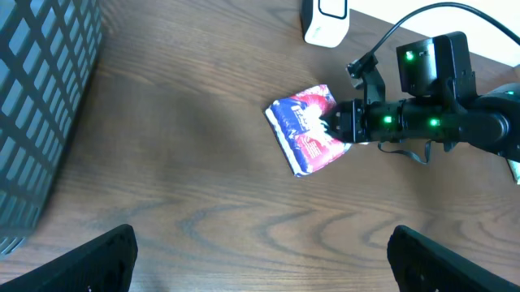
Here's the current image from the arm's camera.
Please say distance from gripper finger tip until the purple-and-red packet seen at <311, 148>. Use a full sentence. The distance separating the purple-and-red packet seen at <311, 148> from the fingertips is 13.9 in.
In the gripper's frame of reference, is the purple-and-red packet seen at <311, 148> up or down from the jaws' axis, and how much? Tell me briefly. Move the gripper 4.9 in down.
